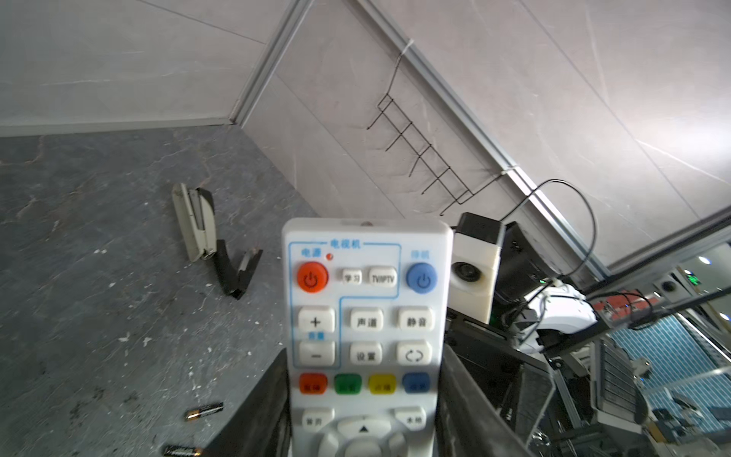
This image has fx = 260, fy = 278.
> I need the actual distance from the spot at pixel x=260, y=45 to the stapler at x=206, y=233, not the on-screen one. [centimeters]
50.1
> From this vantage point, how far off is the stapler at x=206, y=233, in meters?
0.473
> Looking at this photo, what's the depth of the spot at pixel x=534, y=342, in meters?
0.463
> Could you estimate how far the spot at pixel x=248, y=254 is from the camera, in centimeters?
51.1
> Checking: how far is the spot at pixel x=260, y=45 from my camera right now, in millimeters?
684
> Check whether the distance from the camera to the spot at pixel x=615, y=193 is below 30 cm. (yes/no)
No
